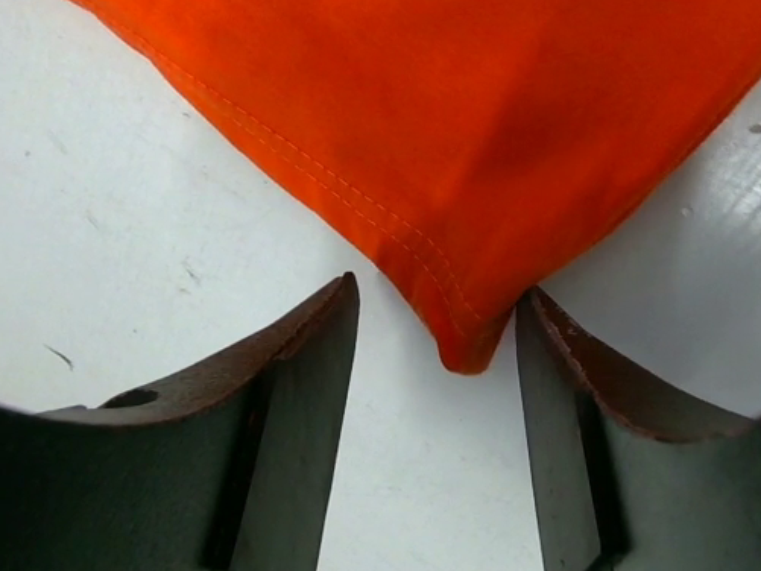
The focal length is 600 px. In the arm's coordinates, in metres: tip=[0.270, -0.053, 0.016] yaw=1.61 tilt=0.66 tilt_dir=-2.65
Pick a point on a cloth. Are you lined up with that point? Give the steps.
Cloth: pixel (470, 53)
Spot straight below the gripper: (439, 291)
Gap right in the picture ≈ 0.007 m
Gap up in the picture ≈ 0.058 m
Picture right, in the arm's axes = (cos(yaw), sin(yaw)) = (cos(1.61), sin(1.61)) = (-0.039, 0.999)
Picture up, in the arm's axes = (-sin(yaw), cos(yaw)) = (-0.999, -0.039)
Move = gap right × picture right + gap up × picture up = 0.007 × (-0.039, 0.999) + 0.058 × (-0.999, -0.039) = (-0.058, 0.005) m
Goal = tip + move = (0.270, -0.053) + (-0.058, 0.005) = (0.212, -0.048) m
Length of the move = √((-0.058)² + 0.005²) = 0.058 m
Lined up (within 0.02 m)? 0.058 ≥ 0.02, so no
